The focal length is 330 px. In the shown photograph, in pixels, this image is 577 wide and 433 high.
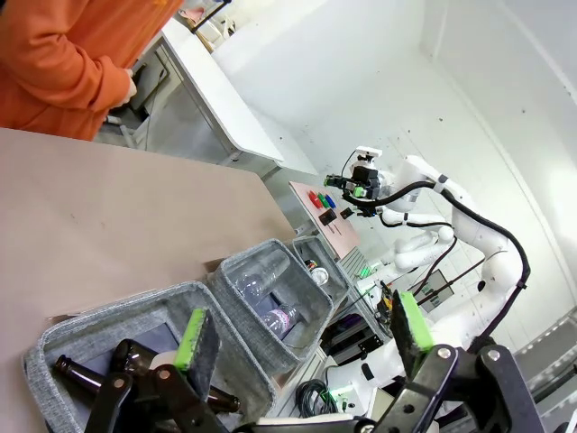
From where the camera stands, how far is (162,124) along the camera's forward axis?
2183 millimetres

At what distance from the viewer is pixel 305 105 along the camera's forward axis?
3.119 m

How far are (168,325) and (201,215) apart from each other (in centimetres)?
33.5

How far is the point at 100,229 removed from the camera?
1.486 ft

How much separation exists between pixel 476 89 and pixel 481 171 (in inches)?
35.18

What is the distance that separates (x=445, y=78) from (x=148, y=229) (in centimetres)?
368.4

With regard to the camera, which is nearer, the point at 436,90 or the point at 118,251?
the point at 118,251

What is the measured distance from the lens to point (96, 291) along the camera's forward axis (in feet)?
1.260

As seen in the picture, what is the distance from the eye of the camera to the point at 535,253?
291.0 centimetres

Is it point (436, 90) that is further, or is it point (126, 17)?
point (436, 90)

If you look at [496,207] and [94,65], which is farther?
[496,207]

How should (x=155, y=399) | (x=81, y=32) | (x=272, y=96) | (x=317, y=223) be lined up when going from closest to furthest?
1. (x=155, y=399)
2. (x=81, y=32)
3. (x=317, y=223)
4. (x=272, y=96)

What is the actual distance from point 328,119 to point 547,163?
8.245 feet

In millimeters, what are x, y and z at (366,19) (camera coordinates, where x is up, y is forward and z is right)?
(1584, 2175, 613)

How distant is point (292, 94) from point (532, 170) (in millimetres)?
2643

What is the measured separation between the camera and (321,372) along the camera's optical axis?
100.7 centimetres

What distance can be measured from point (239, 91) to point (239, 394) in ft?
7.003

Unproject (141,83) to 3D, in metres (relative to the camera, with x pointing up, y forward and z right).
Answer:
(1.099, 2.266, -1.166)

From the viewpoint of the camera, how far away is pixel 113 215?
495 millimetres

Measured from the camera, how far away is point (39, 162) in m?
0.400

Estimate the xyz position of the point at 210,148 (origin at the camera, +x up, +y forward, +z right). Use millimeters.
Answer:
(516, 2229, -550)

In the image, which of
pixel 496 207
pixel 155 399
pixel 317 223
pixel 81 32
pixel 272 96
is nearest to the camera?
pixel 155 399

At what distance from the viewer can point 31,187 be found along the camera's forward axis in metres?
0.366
